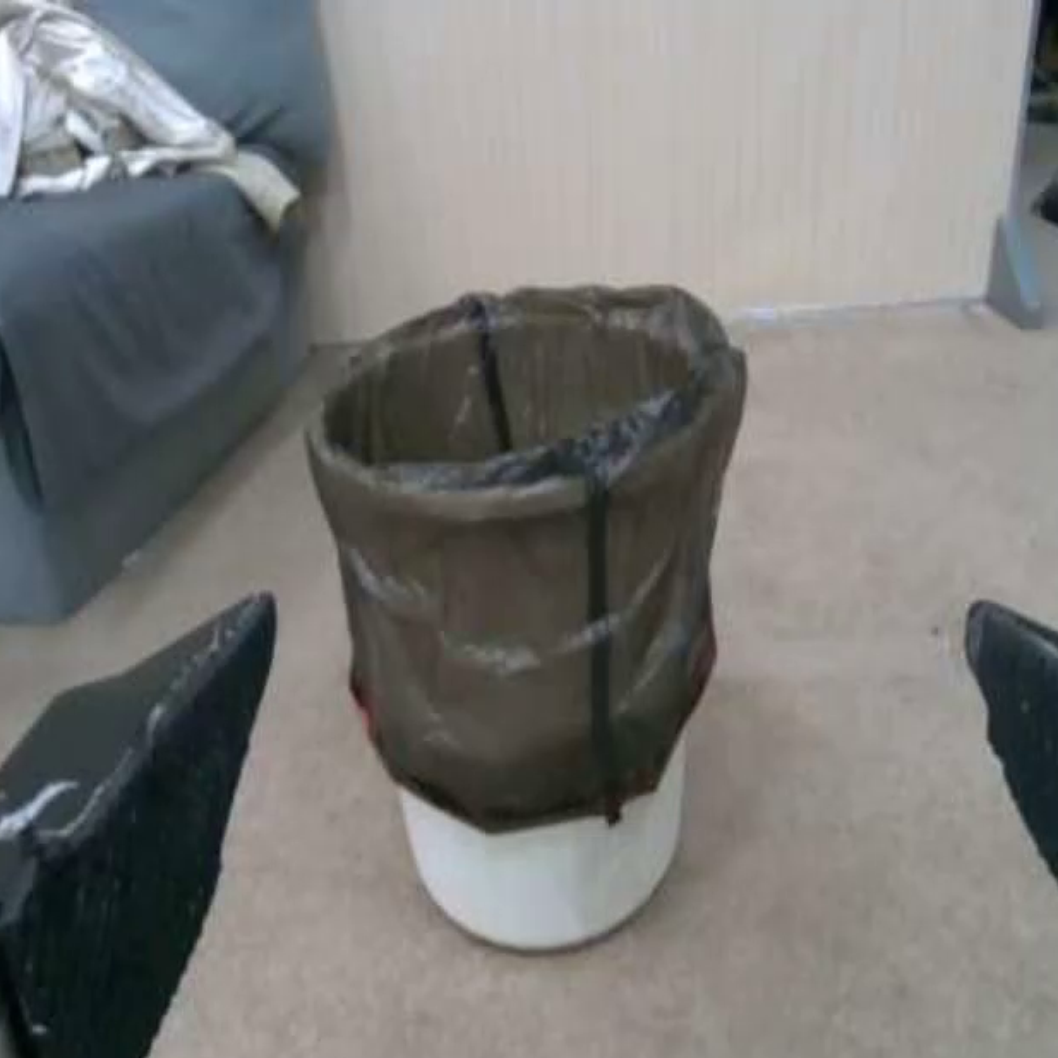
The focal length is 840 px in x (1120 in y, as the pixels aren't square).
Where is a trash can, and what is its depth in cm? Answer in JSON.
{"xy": [529, 691], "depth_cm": 43.3}
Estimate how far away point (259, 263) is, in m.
1.175
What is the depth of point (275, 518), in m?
1.025
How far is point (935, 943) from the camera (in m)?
0.495
